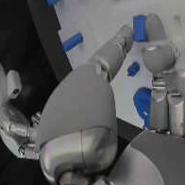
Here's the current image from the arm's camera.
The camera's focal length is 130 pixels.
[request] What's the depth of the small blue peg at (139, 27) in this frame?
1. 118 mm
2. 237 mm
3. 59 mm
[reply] 1. 118 mm
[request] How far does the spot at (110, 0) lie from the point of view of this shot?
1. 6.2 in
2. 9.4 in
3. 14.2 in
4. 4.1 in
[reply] 1. 6.2 in
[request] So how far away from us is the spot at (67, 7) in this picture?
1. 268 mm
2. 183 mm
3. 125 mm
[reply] 1. 268 mm
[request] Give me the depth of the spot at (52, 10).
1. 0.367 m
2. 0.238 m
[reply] 1. 0.367 m
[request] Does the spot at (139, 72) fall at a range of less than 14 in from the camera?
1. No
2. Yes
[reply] 2. Yes
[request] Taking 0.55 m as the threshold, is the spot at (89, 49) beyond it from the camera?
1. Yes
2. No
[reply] 2. No
